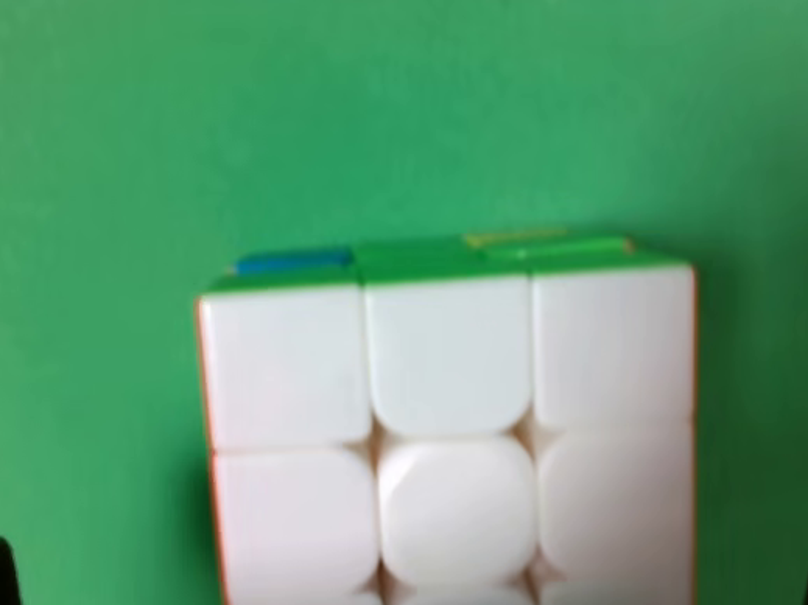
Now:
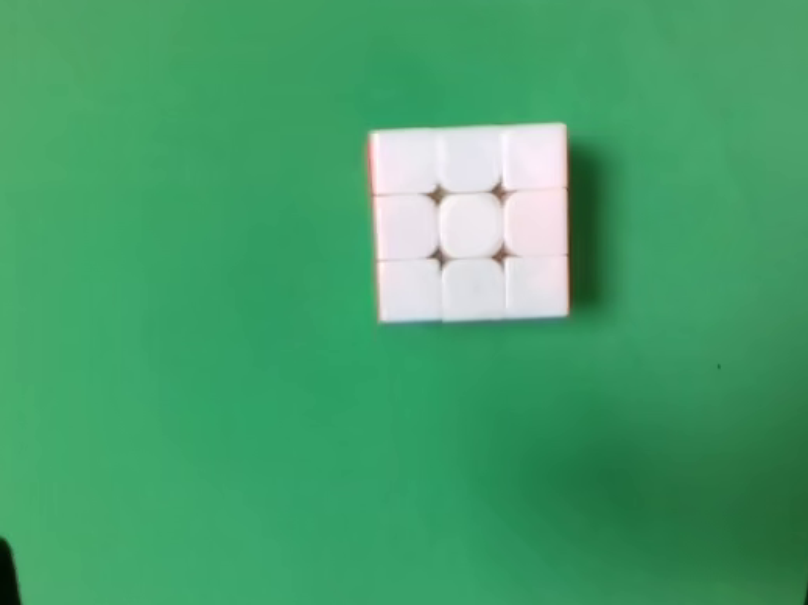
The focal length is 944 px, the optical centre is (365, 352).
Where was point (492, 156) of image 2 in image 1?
[509, 351]
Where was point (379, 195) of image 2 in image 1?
[223, 452]
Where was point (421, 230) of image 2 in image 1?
[336, 528]
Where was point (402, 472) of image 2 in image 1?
out of view
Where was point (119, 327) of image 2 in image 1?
out of view
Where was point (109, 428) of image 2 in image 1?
out of view
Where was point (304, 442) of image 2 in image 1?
out of view
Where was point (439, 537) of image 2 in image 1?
out of view
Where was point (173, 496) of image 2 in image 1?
out of view
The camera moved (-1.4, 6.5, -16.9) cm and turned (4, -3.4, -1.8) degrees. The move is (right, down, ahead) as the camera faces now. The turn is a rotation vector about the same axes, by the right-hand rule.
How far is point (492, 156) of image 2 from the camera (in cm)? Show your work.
In image 1: (509, 351)
Lens distortion: small
Without the rotation = (509, 351) rotated by (-4, 3.4, 1.8) degrees = (566, 423)
Shift in y = 423 - 156 = 267 px
Pixels from centre = 423 - 352 = 71 px
Depth = (focal length * move down - pixels from centre * move ahead) / shift = (944 * 6.5 - 71 * (-16.9)) / 267 = (6136 - (-1199.9)) / 267 = 7335.9 / 267 = 27.5 cm
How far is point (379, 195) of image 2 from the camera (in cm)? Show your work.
In image 1: (223, 452)
Lens distortion: small
Without the rotation = (223, 452) rotated by (-4, 3.4, 1.8) degrees = (275, 515)
Shift in y = 515 - 195 = 320 px
Pixels from centre = 515 - 352 = 163 px
Depth = (focal length * move down - pixels from centre * move ahead) / shift = (944 * 6.5 - 163 * (-16.9)) / 320 = (6136 - (-2754.7)) / 320 = 8890.7 / 320 = 27.8 cm
